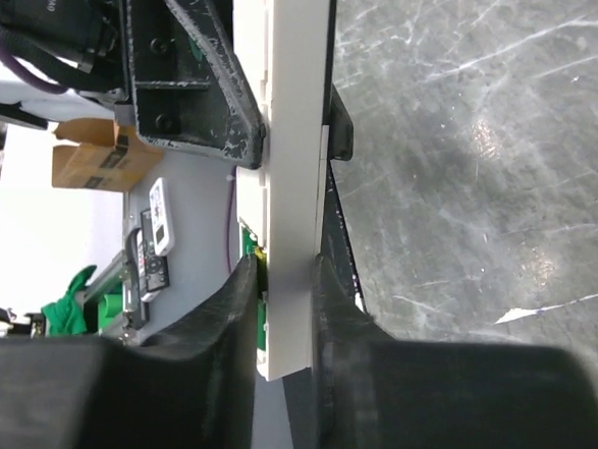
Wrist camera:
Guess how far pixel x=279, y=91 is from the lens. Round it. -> I'd say 11 cm.
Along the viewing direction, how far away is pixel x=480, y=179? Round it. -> It's 28 cm away.
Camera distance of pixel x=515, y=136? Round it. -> It's about 27 cm away.
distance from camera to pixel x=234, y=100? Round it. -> Approximately 12 cm.
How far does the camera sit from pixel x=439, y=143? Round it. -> I'd say 31 cm.
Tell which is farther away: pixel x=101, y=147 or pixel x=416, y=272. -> Pixel x=101, y=147 is the more distant one.
